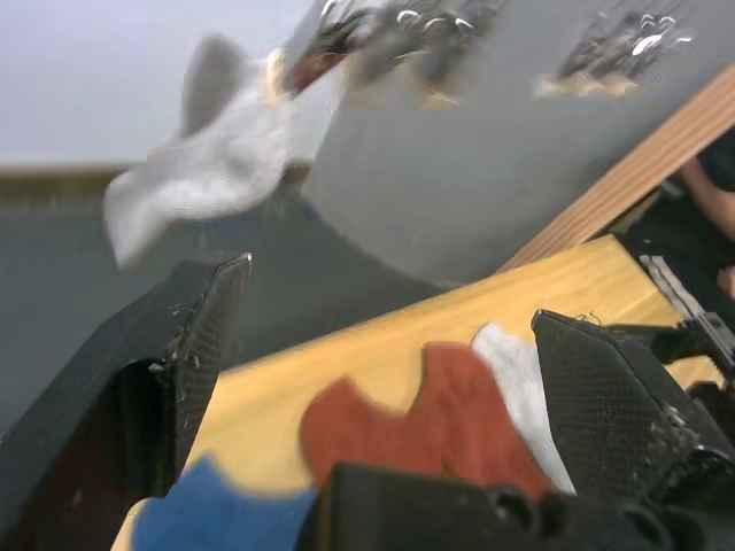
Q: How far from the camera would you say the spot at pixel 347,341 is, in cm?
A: 32.1
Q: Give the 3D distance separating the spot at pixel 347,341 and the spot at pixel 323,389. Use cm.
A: 4.5
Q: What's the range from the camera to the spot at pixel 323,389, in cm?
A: 28.7
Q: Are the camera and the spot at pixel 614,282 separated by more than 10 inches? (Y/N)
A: Y
